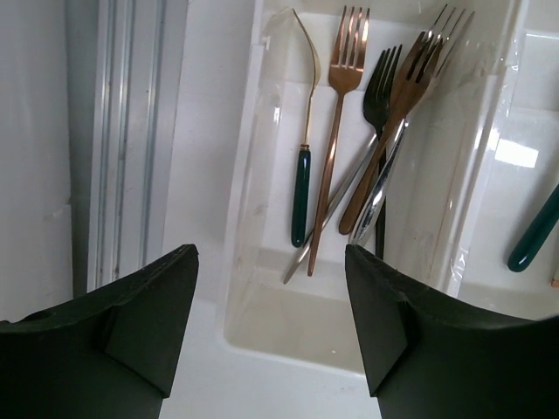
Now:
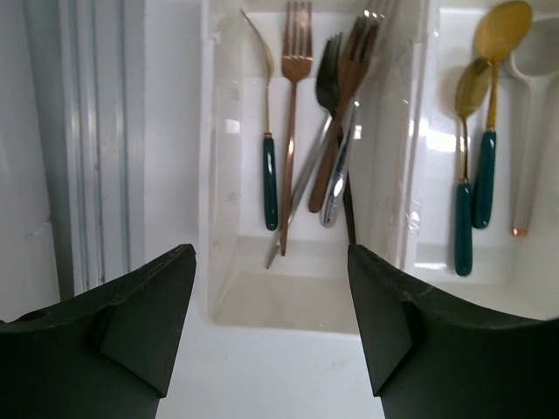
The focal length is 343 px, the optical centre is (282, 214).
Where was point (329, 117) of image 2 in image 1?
[374, 135]
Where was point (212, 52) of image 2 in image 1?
[261, 59]
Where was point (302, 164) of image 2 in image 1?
[337, 182]
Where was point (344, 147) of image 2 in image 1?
[385, 169]
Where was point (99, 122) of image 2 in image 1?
[129, 110]
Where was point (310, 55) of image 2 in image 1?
[361, 66]
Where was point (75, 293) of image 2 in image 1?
[87, 279]
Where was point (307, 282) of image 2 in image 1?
[327, 304]
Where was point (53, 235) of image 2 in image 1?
[71, 217]
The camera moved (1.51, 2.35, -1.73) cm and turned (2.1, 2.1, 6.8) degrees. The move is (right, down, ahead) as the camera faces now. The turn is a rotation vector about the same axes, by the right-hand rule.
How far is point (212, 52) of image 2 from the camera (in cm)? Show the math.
In image 1: (261, 59)
Lens distortion: small
Corrected for the turn = (261, 59) rotated by (-2.1, -2.1, -6.8) degrees = (232, 78)
Parallax in y = 78 - 52 = 26 px
Pixels from centre = 78 - 214 = -136 px
Depth = (focal length · move down - pixels from centre · move ahead) / parallax = (343 · 2.35 - (-136) · (-1.73)) / 26 = (806.05 - 235.28) / 26 = 570.77 / 26 = 22.0 cm
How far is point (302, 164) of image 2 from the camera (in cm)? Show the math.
In image 1: (337, 182)
Lens distortion: small
Corrected for the turn = (337, 182) rotated by (-2.1, -2.1, -6.8) degrees = (321, 189)
Parallax in y = 189 - 164 = 25 px
Pixels from centre = 189 - 214 = -25 px
Depth = (focal length · move down - pixels from centre · move ahead) / parallax = (343 · 2.35 - (-25) · (-1.73)) / 25 = (806.05 - 43.25) / 25 = 762.8 / 25 = 30.5 cm
